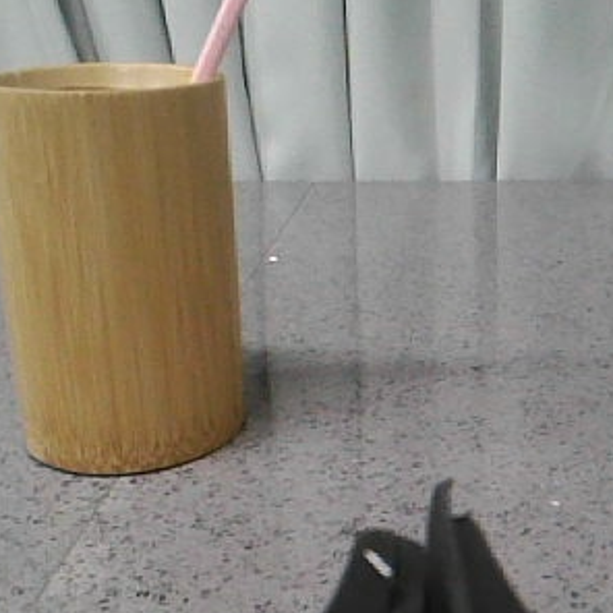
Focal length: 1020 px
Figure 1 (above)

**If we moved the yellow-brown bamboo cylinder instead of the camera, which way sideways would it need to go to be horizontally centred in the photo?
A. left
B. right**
B.

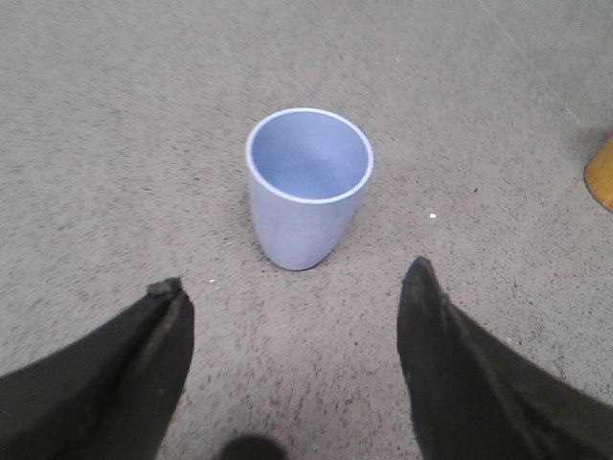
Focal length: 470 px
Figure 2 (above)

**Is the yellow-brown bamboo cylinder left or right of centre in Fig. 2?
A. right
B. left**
A.

